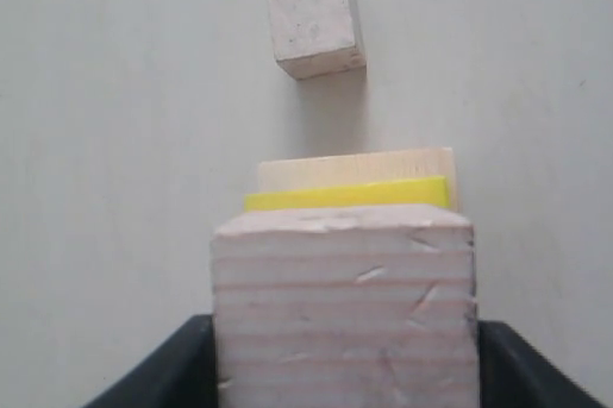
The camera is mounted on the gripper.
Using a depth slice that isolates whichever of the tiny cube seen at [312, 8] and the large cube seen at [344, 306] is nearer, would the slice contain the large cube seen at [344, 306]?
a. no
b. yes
b. yes
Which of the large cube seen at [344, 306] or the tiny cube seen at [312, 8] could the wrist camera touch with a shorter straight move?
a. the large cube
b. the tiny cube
a. the large cube
